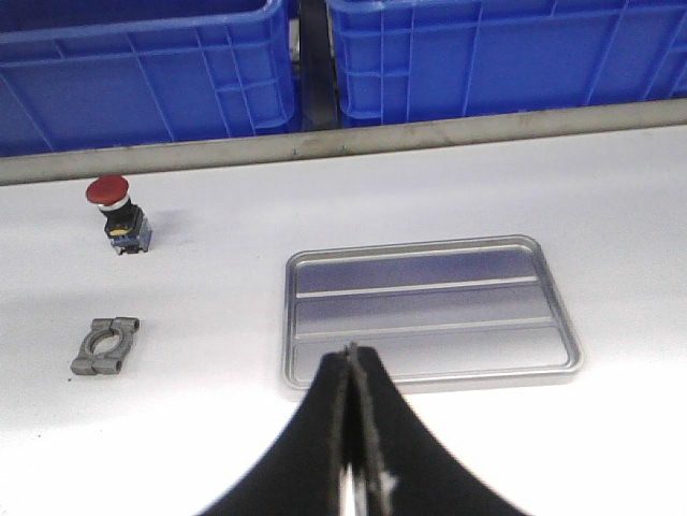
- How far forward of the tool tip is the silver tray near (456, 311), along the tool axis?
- 30.4 cm.
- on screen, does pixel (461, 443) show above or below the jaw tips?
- Below.
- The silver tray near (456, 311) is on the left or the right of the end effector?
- Right.
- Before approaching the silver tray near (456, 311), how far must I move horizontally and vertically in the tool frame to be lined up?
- Right 9.8 cm and down 14.0 cm.
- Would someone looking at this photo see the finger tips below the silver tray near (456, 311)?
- Yes.
